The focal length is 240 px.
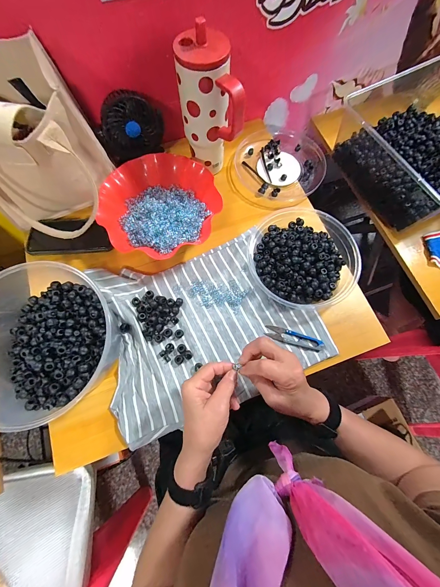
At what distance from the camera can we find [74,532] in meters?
0.503

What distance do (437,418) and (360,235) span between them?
781 millimetres

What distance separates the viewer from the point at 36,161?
0.341m

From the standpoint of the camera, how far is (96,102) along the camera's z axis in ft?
1.560

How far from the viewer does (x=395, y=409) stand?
746 millimetres

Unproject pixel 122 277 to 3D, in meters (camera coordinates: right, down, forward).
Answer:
(-0.185, -0.031, 0.460)

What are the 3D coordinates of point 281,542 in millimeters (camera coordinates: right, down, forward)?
(56, 226, 219)

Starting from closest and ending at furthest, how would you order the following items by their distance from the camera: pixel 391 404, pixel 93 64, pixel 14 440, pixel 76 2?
pixel 76 2
pixel 93 64
pixel 391 404
pixel 14 440

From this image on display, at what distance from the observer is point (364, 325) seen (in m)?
0.456

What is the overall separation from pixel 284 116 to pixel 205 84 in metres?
0.346

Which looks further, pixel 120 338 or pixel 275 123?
pixel 275 123

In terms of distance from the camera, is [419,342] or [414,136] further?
[419,342]

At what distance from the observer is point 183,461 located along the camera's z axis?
305mm

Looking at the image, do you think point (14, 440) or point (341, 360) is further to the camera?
point (14, 440)

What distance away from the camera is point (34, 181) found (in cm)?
38.4

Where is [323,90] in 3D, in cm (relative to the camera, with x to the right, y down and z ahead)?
(25.8, -50.7, 60.4)

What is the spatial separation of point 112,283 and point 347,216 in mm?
1122

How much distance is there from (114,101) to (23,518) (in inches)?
34.03

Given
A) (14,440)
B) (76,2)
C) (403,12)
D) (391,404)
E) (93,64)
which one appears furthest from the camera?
(14,440)

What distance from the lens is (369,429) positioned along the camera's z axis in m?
0.342

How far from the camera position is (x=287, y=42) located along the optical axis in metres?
0.484

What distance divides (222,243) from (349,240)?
24.2cm

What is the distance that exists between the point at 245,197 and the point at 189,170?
130 millimetres
